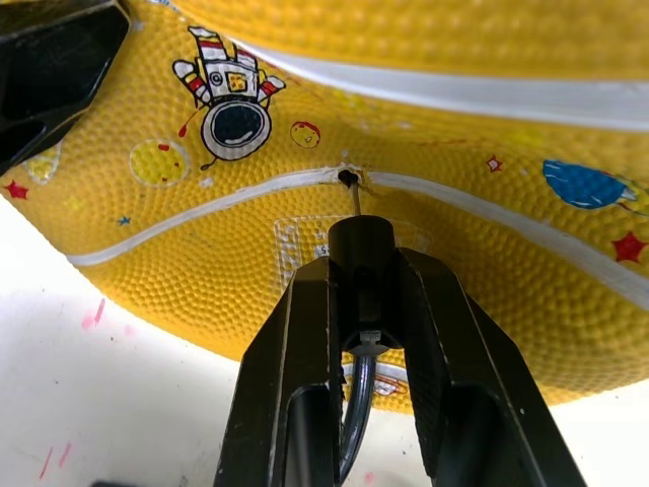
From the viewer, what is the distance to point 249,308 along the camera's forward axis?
12.0 cm

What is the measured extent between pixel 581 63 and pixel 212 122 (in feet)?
0.257

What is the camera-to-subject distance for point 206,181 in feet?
0.352

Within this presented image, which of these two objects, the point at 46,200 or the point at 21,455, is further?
the point at 21,455

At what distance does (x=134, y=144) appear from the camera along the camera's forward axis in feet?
0.314

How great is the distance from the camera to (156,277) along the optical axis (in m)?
0.117

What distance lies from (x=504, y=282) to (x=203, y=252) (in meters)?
0.081

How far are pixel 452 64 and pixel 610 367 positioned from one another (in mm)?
67

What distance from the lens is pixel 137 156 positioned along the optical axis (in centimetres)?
9.8

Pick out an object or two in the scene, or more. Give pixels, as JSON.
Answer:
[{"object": "needle", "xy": [353, 202]}]

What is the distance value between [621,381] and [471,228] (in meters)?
0.043

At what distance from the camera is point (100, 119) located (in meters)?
0.091

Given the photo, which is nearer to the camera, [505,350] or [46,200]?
[505,350]

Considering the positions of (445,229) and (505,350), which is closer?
(505,350)

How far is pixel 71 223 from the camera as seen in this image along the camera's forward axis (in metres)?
0.102

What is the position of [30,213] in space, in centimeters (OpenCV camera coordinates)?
(-7.3, -0.7, 9.7)

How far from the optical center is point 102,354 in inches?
9.09

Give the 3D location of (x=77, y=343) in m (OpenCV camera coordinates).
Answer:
(-0.148, 0.062, 0.236)
